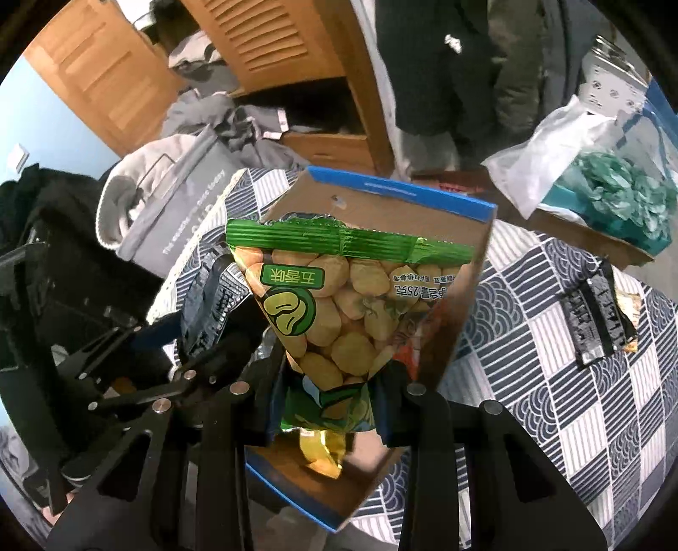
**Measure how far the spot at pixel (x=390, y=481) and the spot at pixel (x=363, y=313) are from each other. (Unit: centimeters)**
25.1 cm

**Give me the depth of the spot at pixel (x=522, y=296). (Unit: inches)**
9.3 in

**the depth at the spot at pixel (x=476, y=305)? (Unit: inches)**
10.5 in

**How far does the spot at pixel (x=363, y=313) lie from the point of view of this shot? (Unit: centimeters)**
8.6 cm

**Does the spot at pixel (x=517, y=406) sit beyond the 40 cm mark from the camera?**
no

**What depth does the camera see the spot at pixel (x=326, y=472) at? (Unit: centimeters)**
19.7 cm

